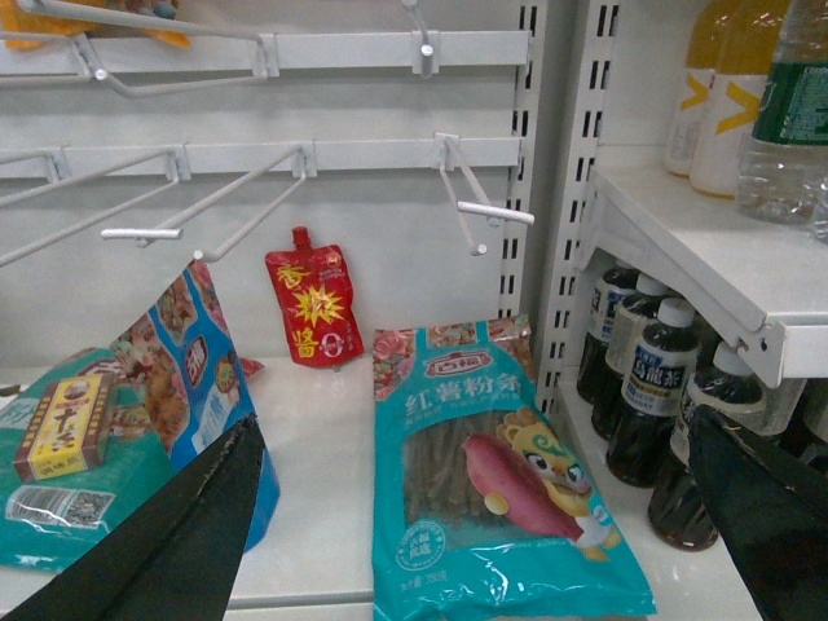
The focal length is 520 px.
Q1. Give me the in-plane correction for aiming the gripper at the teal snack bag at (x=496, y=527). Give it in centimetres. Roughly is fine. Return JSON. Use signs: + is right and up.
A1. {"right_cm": 5, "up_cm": -27}

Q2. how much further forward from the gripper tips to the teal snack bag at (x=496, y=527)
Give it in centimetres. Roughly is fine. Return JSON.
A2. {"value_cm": 19}

